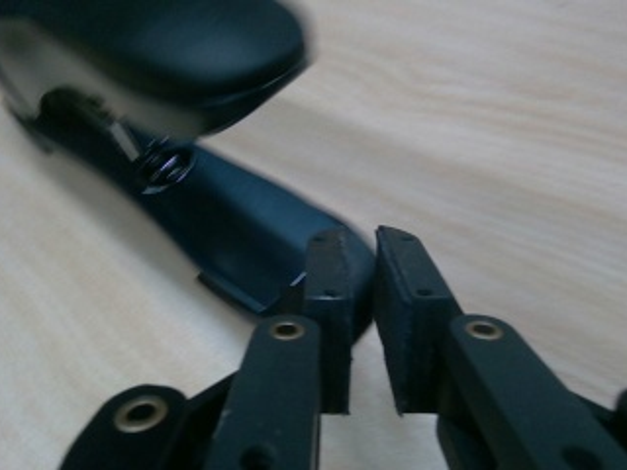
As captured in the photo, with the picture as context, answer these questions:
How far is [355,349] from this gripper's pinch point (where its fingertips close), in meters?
0.04

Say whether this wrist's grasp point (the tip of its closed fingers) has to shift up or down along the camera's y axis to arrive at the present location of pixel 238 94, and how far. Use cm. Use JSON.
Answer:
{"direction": "up", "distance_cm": 3.1}

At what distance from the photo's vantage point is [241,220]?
166 mm

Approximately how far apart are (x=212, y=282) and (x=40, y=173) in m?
0.13

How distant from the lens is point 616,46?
8.25 inches

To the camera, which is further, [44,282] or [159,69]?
[44,282]

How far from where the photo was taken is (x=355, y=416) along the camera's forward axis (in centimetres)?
13.1

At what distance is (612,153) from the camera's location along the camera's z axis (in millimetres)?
172

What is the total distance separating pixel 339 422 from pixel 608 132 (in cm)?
16.4

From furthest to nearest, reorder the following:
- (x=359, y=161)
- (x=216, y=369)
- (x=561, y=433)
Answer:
(x=359, y=161) → (x=216, y=369) → (x=561, y=433)

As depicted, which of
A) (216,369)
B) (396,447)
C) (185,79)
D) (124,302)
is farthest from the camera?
(124,302)

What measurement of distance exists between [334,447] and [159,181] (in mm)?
126

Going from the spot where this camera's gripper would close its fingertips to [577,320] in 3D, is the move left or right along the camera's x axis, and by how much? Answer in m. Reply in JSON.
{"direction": "right", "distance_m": 0.075}

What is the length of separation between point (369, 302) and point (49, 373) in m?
0.12

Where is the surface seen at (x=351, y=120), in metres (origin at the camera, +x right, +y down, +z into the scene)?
(0.019, -0.056, 0.209)

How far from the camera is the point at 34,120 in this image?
21.9 centimetres

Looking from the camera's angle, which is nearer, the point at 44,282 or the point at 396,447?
the point at 396,447

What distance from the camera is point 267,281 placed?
0.483 feet

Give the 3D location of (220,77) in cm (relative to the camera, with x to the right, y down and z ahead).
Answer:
(-1.6, -2.7, 7.3)

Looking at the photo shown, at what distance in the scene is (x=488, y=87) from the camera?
20.7 cm

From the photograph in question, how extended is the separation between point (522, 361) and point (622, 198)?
137 mm

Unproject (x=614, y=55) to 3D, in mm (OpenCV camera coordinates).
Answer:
(149, -89, 206)

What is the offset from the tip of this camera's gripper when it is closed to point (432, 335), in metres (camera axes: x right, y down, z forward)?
(0.009, 0.011, -0.038)

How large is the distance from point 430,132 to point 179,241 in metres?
0.12

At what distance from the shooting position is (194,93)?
2.94 inches

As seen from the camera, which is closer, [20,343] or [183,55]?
[183,55]

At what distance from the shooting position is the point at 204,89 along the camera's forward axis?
0.07 meters
